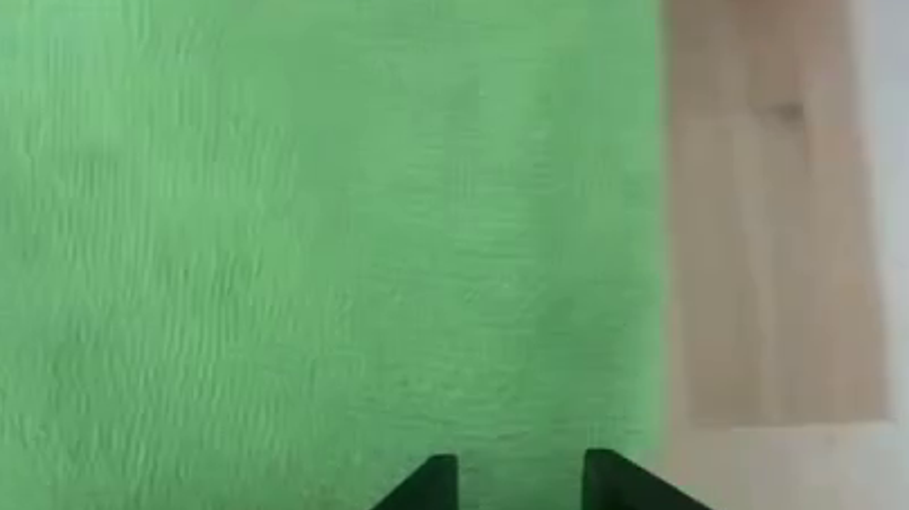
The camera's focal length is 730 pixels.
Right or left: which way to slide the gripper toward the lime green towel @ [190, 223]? Left!
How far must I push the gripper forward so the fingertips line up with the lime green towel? 4.2 centimetres ahead.
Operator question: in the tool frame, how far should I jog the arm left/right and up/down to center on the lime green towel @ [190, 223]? Move the gripper 6.0 centimetres left and 3.2 centimetres up.
